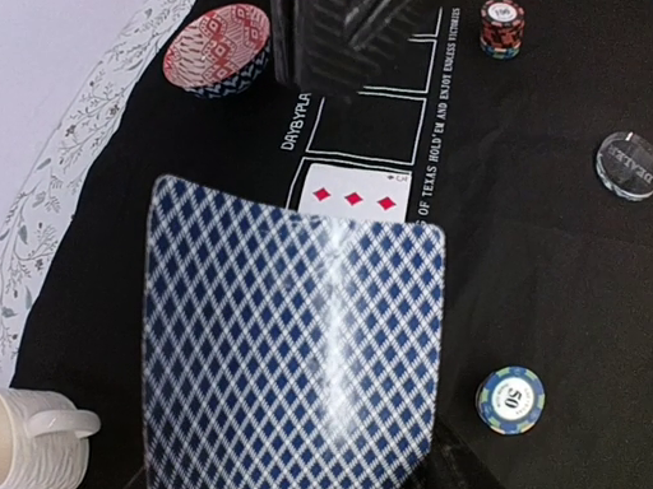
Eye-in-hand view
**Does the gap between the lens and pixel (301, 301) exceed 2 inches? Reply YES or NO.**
YES

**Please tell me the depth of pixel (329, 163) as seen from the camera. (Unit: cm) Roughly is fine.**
Depth: 36 centimetres.

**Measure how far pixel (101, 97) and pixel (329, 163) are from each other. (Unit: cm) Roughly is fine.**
Approximately 35 centimetres.

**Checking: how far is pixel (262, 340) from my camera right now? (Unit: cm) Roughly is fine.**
Around 7 centimetres.

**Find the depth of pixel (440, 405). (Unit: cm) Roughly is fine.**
Roughly 28 centimetres.

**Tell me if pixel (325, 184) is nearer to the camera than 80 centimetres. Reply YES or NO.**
YES

